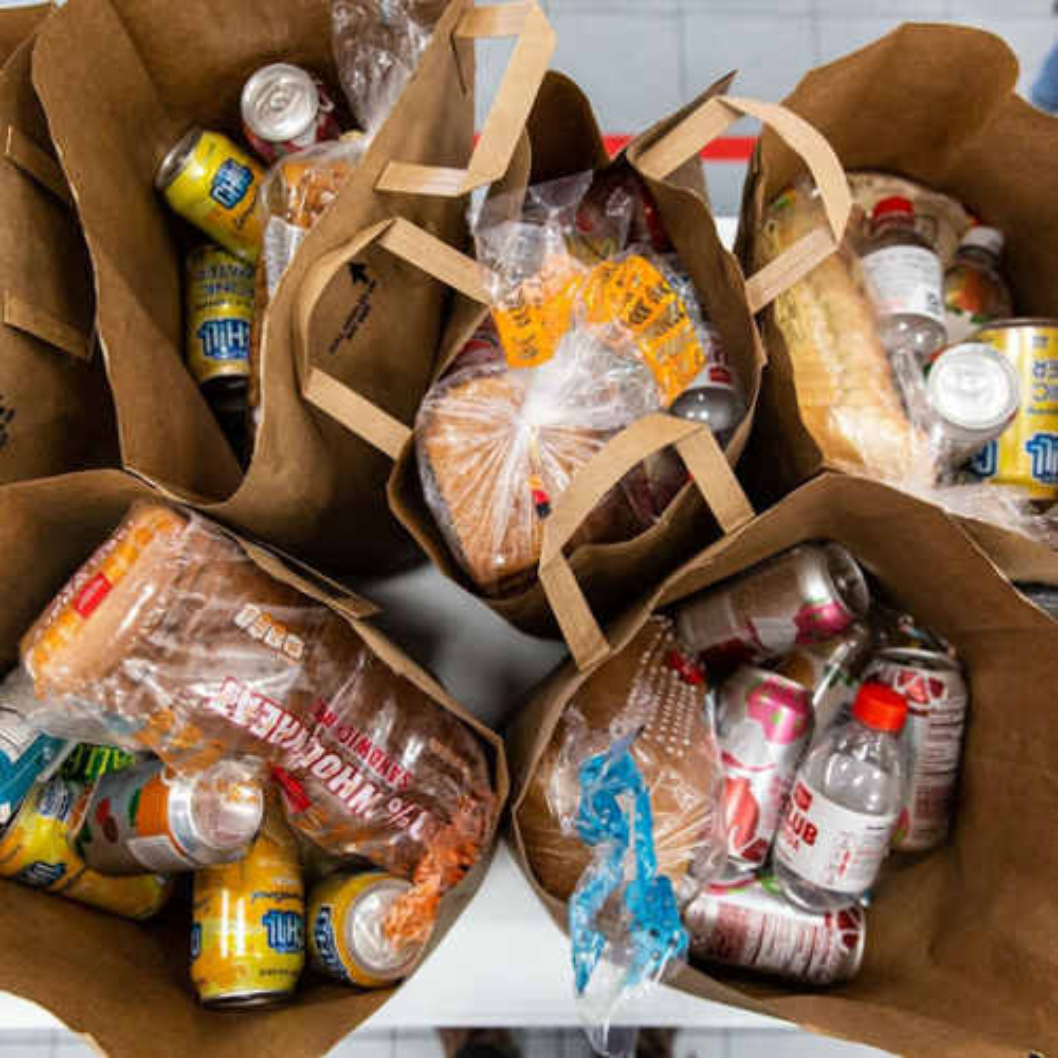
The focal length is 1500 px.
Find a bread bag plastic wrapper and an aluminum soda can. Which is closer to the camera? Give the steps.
Bread bag plastic wrapper: at (257, 697), depth ≈ 80.2 cm
Aluminum soda can: at (927, 739), depth ≈ 90.8 cm
Compare the depths: 80.2 < 90.8
Closer: bread bag plastic wrapper
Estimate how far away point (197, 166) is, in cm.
92.8
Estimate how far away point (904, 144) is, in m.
1.014
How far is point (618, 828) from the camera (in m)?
0.806
